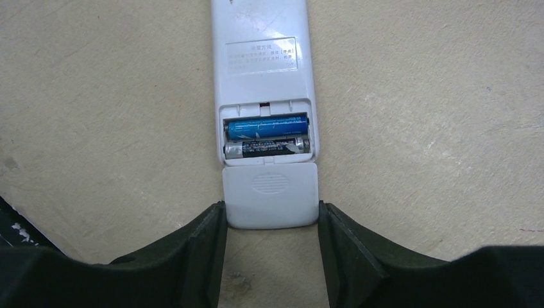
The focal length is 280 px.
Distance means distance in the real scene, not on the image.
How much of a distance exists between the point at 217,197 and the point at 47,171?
4.17 inches

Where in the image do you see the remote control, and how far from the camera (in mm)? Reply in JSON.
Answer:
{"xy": [260, 38], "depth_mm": 150}

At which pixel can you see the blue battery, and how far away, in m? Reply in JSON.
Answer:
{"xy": [266, 128], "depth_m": 0.148}

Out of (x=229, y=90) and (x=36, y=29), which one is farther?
(x=36, y=29)

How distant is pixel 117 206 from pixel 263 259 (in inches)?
3.56

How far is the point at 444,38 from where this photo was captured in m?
0.163

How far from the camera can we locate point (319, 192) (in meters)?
0.155

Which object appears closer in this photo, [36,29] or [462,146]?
[462,146]

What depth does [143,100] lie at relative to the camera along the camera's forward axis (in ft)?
0.552

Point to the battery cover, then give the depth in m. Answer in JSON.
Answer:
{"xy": [271, 192], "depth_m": 0.142}

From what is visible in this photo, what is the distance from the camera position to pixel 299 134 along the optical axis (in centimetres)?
14.9

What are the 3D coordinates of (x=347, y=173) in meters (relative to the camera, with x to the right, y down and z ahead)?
(0.039, 0.009, 0.156)

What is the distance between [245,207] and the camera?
14.4cm

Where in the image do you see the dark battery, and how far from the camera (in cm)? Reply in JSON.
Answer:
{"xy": [266, 148], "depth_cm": 14.6}

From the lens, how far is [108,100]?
0.170 metres

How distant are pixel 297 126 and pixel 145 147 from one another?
91 mm

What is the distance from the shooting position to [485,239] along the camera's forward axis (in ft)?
0.484

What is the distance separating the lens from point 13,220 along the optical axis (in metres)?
0.162

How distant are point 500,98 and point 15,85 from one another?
0.963 feet

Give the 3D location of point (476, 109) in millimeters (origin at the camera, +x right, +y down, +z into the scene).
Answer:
(114, -28, 157)
